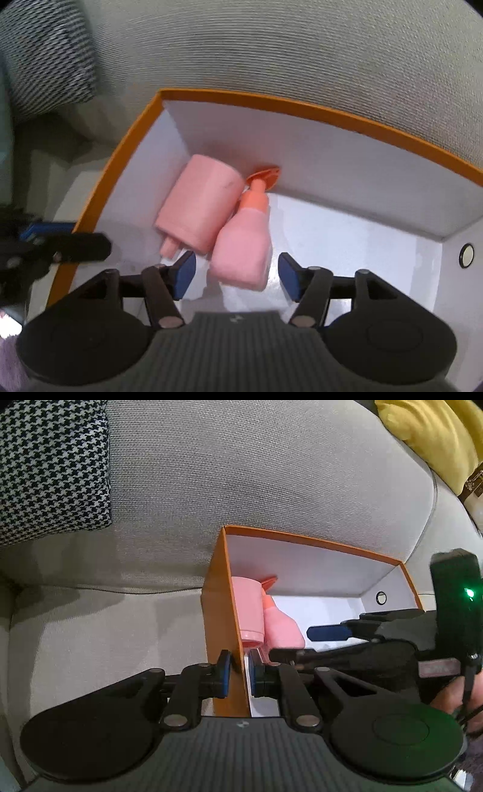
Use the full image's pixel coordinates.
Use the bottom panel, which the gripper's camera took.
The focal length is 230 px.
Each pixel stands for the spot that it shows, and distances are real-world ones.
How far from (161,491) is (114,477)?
1.82 inches

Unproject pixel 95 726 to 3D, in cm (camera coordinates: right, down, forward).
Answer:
(-4.3, 3.6, 5.0)

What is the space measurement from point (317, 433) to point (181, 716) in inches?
10.04

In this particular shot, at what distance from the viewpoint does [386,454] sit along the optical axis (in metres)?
0.203

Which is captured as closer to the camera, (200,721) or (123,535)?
(200,721)

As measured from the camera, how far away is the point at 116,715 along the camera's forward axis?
2.26 inches

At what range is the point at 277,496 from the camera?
0.212m

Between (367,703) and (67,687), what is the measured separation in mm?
253

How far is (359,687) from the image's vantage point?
0.252 feet

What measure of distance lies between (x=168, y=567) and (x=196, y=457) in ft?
0.400

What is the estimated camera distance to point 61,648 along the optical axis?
0.189m

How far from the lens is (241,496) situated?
0.204m

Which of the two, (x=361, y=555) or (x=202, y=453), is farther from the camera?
(x=361, y=555)

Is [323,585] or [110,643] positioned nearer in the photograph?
[110,643]

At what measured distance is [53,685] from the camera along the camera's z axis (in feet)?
0.553

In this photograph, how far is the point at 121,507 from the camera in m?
0.177

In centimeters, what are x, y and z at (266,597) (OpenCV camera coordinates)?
(2.9, -0.7, 25.2)
